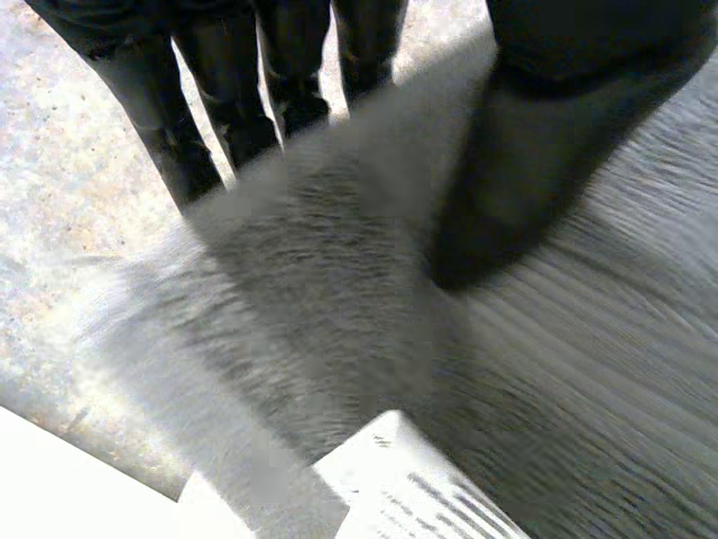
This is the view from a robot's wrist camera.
The distance between the lens and the spot at (x=84, y=213) is 44.6 centimeters.
The z-distance from the camera to the spot at (x=74, y=435) is 47.1 centimeters.
The z-distance from the camera to the spot at (x=5, y=142) is 41.8 centimeters.
The spot at (x=21, y=520) appears at a camera distance of 35.0 centimeters.
From the viewpoint of this photo, the spot at (x=66, y=145) is 43.3 centimeters away.
From the spot at (x=21, y=520) to the spot at (x=84, y=213) it is 27.6 centimeters.
The picture puts the spot at (x=92, y=486) at a depth of 42.7 centimeters.
Measured point to point, the spot at (x=92, y=486) and the spot at (x=74, y=435) are 7.2 centimeters apart.
